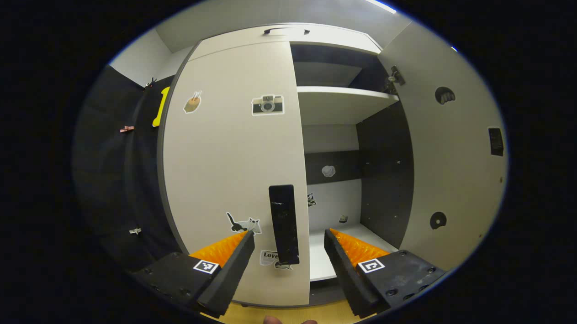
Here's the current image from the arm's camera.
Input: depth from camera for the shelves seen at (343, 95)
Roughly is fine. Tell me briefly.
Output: Roughly 259mm from the viewpoint.
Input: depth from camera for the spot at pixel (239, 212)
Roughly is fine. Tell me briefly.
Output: Roughly 203mm from the viewpoint.
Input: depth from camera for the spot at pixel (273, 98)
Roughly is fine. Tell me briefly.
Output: Roughly 208mm from the viewpoint.
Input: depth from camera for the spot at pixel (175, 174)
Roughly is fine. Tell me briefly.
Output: Roughly 201mm from the viewpoint.
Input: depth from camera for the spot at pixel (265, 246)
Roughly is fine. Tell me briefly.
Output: Roughly 202mm from the viewpoint.
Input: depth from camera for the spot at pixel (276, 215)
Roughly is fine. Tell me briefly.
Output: Roughly 169mm from the viewpoint.
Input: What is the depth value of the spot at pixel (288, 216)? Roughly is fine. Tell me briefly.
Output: I'd estimate 169mm.
